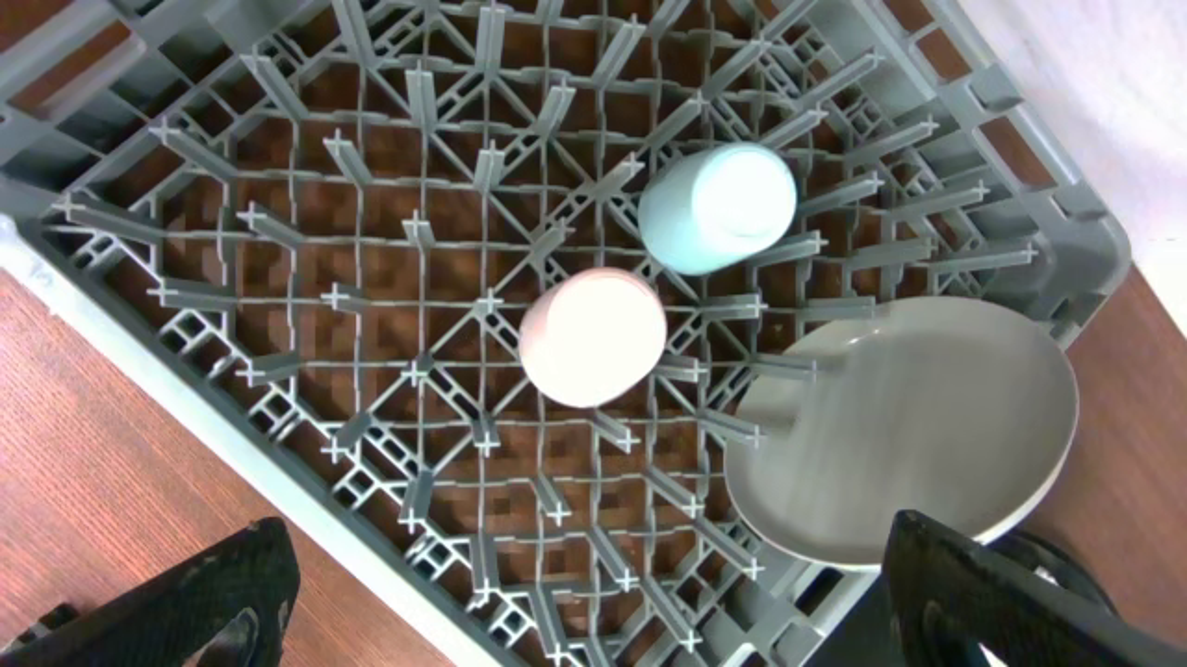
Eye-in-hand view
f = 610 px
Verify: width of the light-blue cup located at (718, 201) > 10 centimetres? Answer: No
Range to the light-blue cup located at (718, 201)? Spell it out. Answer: Thirty-one centimetres
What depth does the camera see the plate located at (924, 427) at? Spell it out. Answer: Thirty-three centimetres
